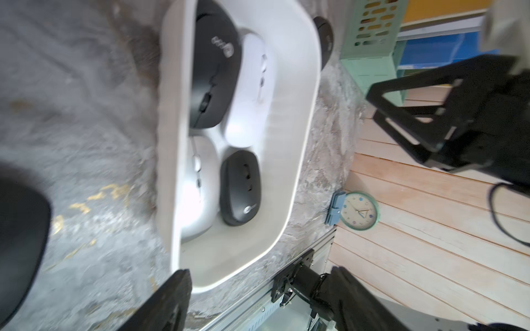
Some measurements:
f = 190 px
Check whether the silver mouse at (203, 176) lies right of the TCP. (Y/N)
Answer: N.
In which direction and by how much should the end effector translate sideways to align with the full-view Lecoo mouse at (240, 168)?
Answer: Left by 2.4 cm.
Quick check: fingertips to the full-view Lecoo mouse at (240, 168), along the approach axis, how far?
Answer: 13.7 cm.
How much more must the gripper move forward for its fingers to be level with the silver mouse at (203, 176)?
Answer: 9.6 cm.
